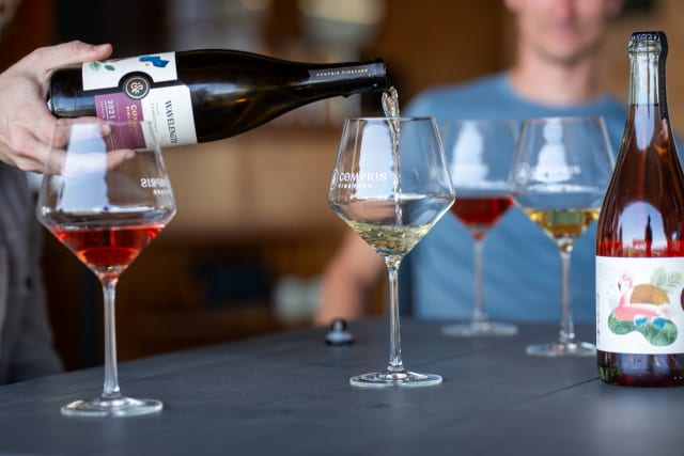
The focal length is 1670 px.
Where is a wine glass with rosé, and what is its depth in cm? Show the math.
Location: (105, 222)
Opposite edges: (103, 122), (113, 414)
Size in pixels = √((113 - 103)² + (414 - 122)²) = 292 px
Real size ≈ 21.4 cm
Distance from the camera = focal length · real size / size in pixels = 1670 · 21.4 / 292 = 122.4 cm
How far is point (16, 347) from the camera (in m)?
1.90
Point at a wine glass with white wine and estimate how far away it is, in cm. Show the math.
Location: (390, 207)
Opposite edges: (388, 118), (397, 384)
Size in pixels = √((397 - 388)² + (384 - 118)²) = 266 px
Real size ≈ 21.3 cm
Distance from the camera = focal length · real size / size in pixels = 1670 · 21.3 / 266 = 133.7 cm
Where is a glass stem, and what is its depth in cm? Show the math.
Location: (110, 342)
Opposite edges: (109, 279), (111, 398)
Size in pixels = √((111 - 109)² + (398 - 279)²) = 119 px
Real size ≈ 8.9 cm
Distance from the camera = focal length · real size / size in pixels = 1670 · 8.9 / 119 = 124.9 cm
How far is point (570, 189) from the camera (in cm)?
159.3
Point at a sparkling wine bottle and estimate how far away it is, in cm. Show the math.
Location: (204, 91)
Opposite edges: (47, 100), (387, 81)
Size in pixels = √((387 - 47)² + (100 - 81)²) = 341 px
Real size ≈ 31.0 cm
Distance from the camera = focal length · real size / size in pixels = 1670 · 31.0 / 341 = 151.8 cm
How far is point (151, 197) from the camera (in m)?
1.22
